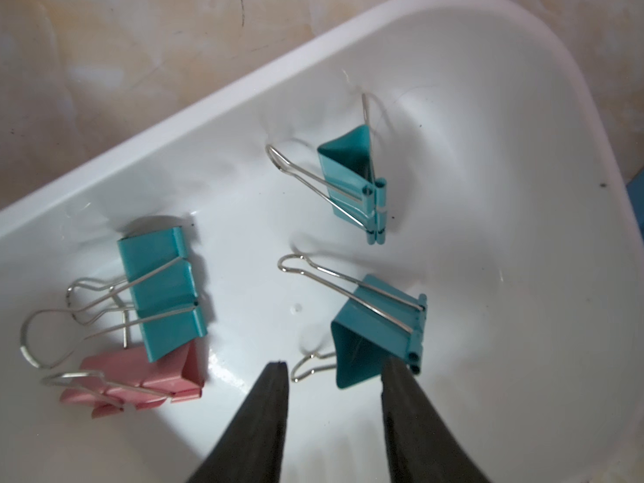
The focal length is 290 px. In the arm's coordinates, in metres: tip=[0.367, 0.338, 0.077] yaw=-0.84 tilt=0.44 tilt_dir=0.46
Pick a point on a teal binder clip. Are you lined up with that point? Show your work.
Teal binder clip: pixel (379, 320)
Spot straight below the gripper: (318, 316)
Gap right in the picture ≈ 0.021 m
Gap up in the picture ≈ 0.012 m
Picture right, in the arm's axes = (cos(yaw), sin(yaw)) = (cos(-0.84), sin(-0.84)) = (0.667, -0.745)
Picture up, in the arm's axes = (-sin(yaw), cos(yaw)) = (0.745, 0.667)
Move = gap right × picture right + gap up × picture up = 0.021 × (0.667, -0.745) + 0.012 × (0.745, 0.667) = (0.023, -0.008) m
Target = tip + move = (0.367, 0.338) + (0.023, -0.008) = (0.390, 0.330) m
Length of the move = √(0.023² + (-0.008)²) = 0.024 m
Lined up (within 0.02 m)? 0.024 ≥ 0.02, so no
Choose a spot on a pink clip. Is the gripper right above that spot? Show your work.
Pink clip: pixel (118, 375)
Spot straight below the gripper: (318, 316)
Gap right in the picture ≈ -0.093 m
Gap up in the picture ≈ -0.019 m
Picture right, in the arm's axes = (cos(yaw), sin(yaw)) = (cos(-0.84), sin(-0.84)) = (0.667, -0.745)
Picture up, in the arm's axes = (-sin(yaw), cos(yaw)) = (0.745, 0.667)
Move = gap right × picture right + gap up × picture up = -0.093 × (0.667, -0.745) + (-0.019) × (0.745, 0.667) = (-0.076, 0.057) m
Target = tip + move = (0.367, 0.338) + (-0.076, 0.057) = (0.291, 0.395) m
Length of the move = √((-0.076)² + 0.057²) = 0.095 m
Lined up (within 0.02 m)? 0.095 ≥ 0.02, so no
